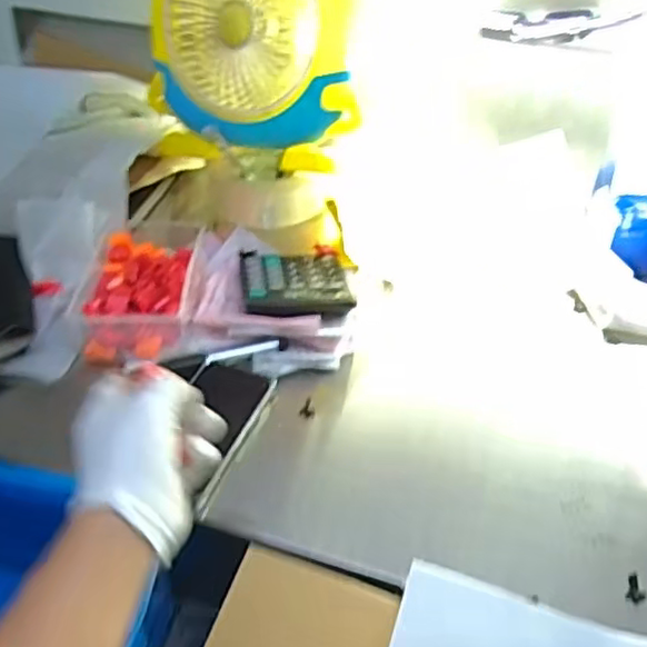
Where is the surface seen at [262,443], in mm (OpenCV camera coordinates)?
(-55, 109, 641)

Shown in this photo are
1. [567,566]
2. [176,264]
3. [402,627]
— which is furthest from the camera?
[176,264]

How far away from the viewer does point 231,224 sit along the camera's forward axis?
857 mm

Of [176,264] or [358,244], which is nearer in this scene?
[176,264]

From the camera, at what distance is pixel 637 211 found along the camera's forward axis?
0.817 m

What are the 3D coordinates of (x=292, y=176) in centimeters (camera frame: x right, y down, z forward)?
(-3.6, -17.5, 84.3)

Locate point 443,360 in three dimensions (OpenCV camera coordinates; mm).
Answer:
(147, 46, 867)

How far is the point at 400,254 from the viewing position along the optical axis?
87.6 cm

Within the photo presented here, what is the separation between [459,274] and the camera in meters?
0.873

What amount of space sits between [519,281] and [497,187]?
11.9cm

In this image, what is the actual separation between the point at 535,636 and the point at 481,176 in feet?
1.824

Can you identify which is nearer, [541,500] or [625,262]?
[541,500]

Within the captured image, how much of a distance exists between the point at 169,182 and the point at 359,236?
1.040 ft

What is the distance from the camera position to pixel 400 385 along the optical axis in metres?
0.863

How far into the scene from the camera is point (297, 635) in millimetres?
492

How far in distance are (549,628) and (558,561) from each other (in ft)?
0.264

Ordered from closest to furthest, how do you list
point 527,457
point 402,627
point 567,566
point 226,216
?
1. point 402,627
2. point 567,566
3. point 527,457
4. point 226,216

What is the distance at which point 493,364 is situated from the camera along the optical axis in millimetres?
858

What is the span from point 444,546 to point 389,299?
37.5cm

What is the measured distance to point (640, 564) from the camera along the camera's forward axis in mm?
537

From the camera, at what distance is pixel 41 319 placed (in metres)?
0.708

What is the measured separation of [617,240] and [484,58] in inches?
10.61

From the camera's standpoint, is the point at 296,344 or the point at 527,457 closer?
the point at 527,457
